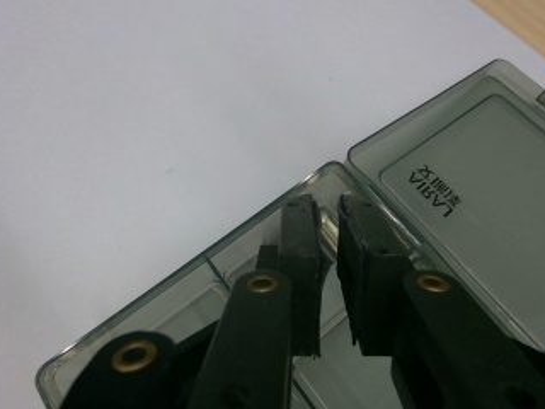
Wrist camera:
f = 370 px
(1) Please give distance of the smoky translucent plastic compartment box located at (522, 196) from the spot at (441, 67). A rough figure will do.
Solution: 4 inches
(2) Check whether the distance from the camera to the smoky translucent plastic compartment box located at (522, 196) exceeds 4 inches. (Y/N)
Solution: Y
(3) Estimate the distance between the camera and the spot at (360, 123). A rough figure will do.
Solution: 8 inches
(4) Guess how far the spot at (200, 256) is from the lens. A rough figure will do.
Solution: 7 inches
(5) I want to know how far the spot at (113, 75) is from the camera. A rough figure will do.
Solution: 9 inches
